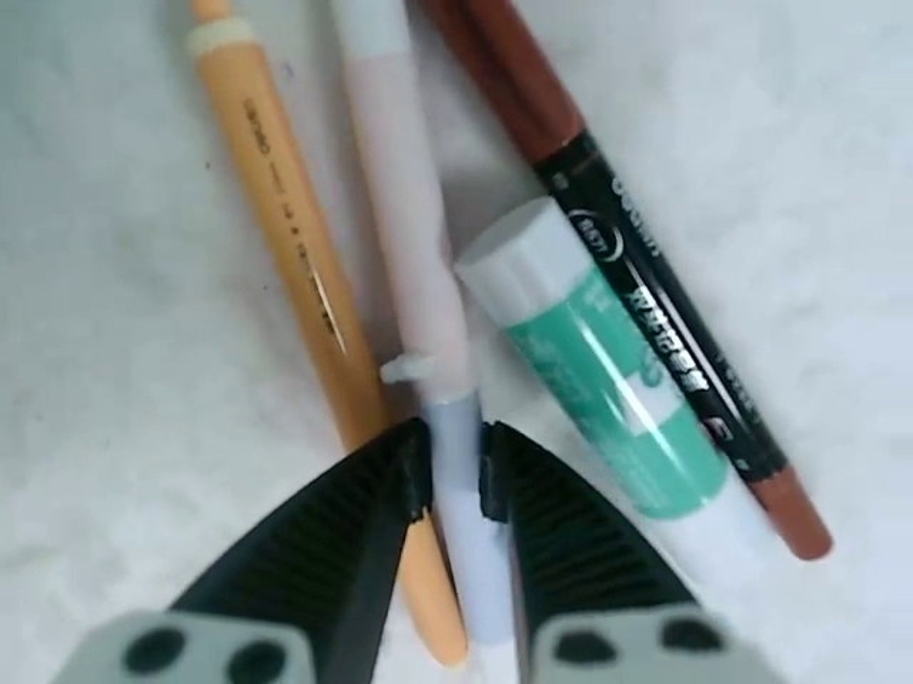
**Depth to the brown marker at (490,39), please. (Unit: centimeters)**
11.3 centimeters.

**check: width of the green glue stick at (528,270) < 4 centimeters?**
Yes

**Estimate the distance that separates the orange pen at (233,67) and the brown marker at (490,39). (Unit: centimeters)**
4.5 centimeters or so.

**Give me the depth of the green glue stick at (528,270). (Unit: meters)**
0.114 meters or so.

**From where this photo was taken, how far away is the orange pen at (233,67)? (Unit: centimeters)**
The camera is 11.2 centimeters from the orange pen at (233,67).

